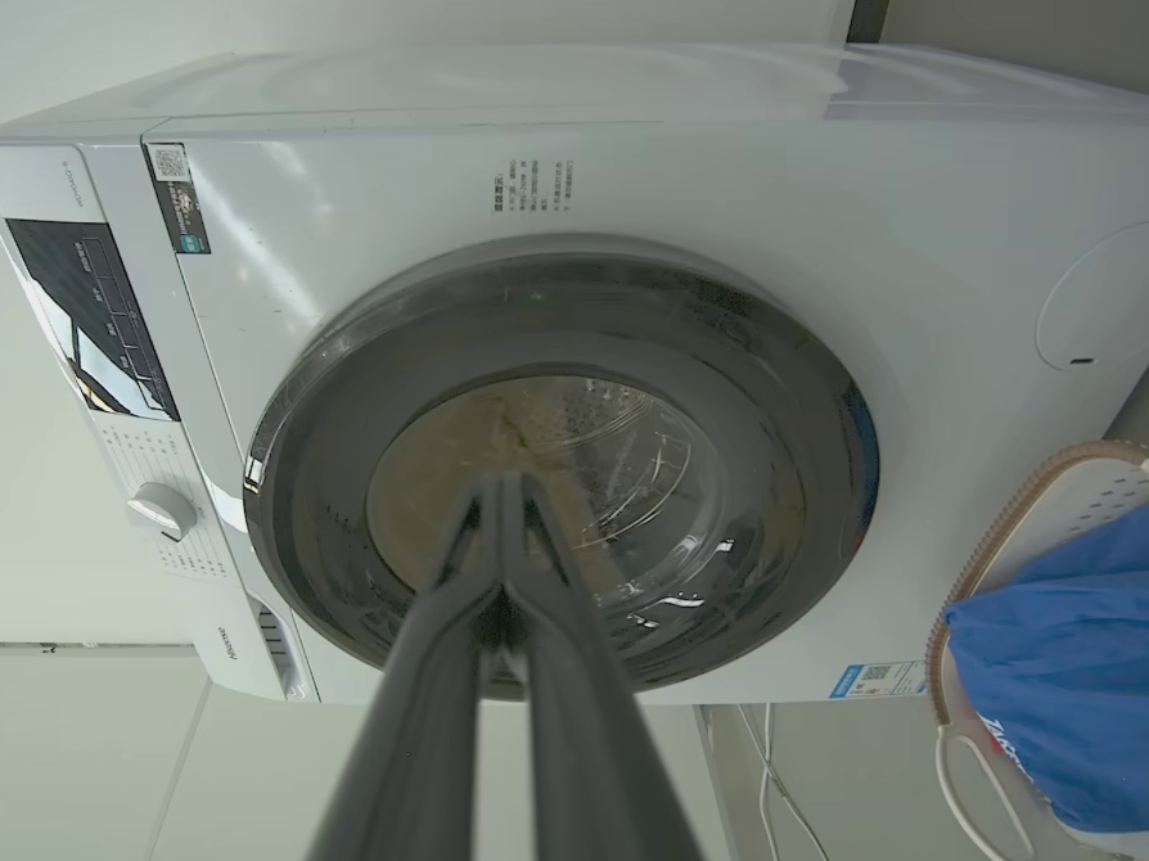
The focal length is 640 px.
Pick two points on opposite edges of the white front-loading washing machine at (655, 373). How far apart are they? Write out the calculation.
Real size ≈ 81.3 cm
Edges: (66, 373), (1140, 373)
Size in pixels = 1140 − 66 = 1074 px
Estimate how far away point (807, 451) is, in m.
0.442
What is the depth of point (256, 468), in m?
0.458
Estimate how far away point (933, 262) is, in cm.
40.6
